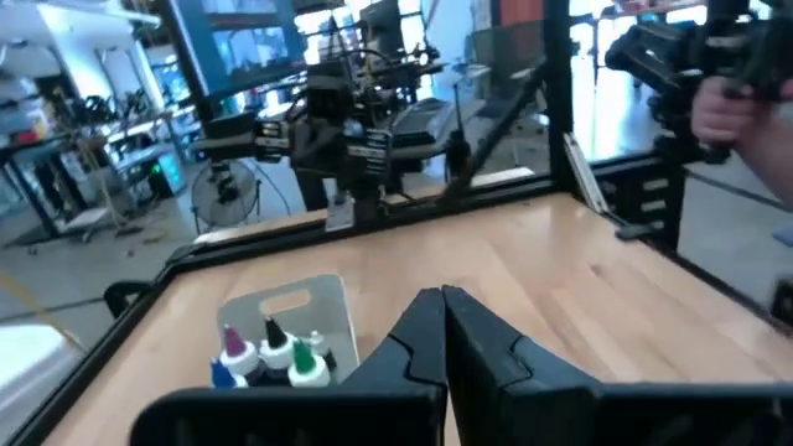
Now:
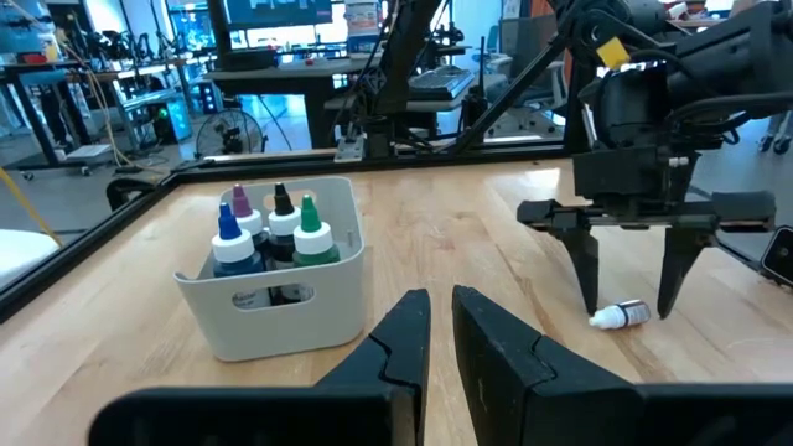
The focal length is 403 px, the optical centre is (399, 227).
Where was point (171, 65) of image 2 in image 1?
[159, 120]
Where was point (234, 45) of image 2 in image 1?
[215, 113]
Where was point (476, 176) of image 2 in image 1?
[468, 226]
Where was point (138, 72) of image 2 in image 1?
[127, 133]
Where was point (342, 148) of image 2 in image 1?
[332, 211]
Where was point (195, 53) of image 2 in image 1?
[180, 104]
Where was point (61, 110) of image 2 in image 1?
[56, 181]
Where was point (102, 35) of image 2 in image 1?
[87, 99]
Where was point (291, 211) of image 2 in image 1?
[284, 340]
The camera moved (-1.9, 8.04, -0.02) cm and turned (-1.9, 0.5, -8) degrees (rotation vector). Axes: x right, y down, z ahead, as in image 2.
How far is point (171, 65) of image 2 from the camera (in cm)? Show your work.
Same point in image 1: (159, 120)
Lens distortion: small
Corrected for the turn = (159, 120) rotated by (1.9, -0.5, 8) degrees = (170, 72)
Parallax in y = 72 - 65 = 7 px, too small to triangulate
Depth by eye ≈ 418.8 cm
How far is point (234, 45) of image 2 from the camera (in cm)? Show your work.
Same point in image 1: (215, 113)
Lens distortion: small
Corrected for the turn = (215, 113) rotated by (1.9, -0.5, 8) degrees = (228, 73)
Parallax in y = 73 - 45 = 28 px
Pixels from centre = 73 - 227 = -154 px
Depth = (focal length × move down - pixels from centre × move ahead) / parallax = (403 × 8.04 - (-154) × (-0.02)) / 28 = (3240.12 - 3.08) / 28 = 3237.04 / 28 = 115.6 cm
